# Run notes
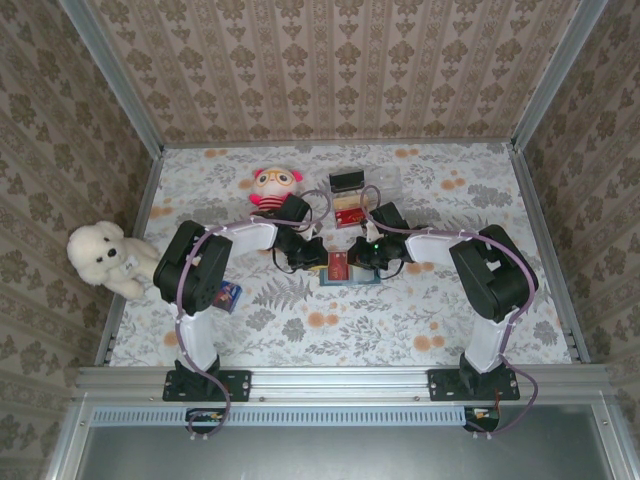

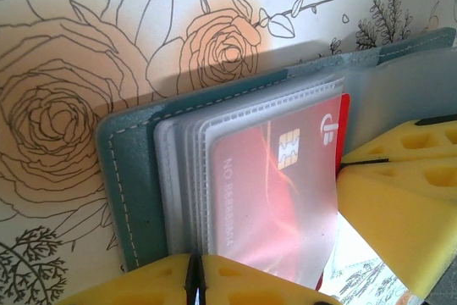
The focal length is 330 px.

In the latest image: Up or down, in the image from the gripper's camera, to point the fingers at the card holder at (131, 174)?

up

